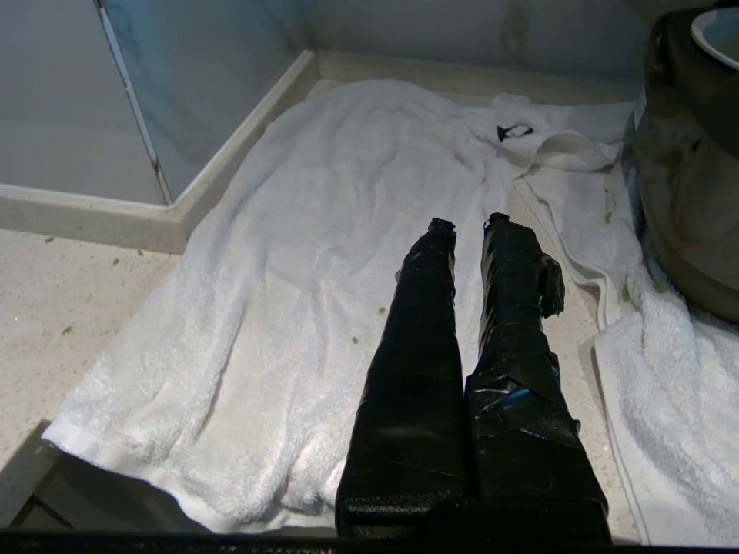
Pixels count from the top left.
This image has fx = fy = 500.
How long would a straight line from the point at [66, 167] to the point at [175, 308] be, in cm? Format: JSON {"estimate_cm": 16.7}
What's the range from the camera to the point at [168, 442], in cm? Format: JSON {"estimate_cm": 34.9}
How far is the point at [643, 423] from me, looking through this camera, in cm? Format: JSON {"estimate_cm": 33.5}
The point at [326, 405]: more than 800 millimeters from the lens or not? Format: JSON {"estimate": false}
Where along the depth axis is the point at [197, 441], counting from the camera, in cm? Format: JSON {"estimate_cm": 35.1}
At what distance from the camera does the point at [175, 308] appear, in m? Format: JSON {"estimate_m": 0.429}
